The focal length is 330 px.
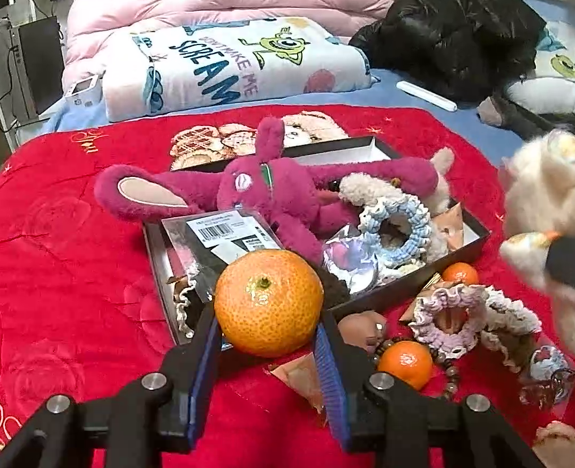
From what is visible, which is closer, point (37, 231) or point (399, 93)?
point (37, 231)

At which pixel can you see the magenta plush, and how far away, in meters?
(281, 186), 0.281 meters

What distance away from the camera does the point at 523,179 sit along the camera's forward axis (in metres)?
0.109

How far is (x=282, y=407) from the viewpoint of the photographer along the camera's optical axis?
19.7cm

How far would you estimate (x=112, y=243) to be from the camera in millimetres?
298

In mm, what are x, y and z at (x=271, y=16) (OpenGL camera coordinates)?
(-39, 661, -839)

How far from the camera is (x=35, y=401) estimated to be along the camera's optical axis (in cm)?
16.5

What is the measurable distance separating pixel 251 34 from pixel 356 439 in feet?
2.785

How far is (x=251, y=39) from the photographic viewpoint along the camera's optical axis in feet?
2.231

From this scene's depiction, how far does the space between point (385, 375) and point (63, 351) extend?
241 millimetres

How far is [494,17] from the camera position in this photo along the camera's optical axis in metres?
0.657

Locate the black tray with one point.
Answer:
(474, 235)

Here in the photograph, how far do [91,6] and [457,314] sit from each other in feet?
3.944

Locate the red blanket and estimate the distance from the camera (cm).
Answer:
(51, 294), 24.1 cm

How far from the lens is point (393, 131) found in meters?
0.524

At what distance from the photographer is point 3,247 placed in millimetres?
273

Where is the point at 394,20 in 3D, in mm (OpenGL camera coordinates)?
(284, 543, -681)

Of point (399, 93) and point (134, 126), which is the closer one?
point (134, 126)

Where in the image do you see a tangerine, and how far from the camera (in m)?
(268,302), 0.104 m

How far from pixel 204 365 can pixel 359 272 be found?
0.197m

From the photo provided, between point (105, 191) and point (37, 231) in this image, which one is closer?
point (105, 191)
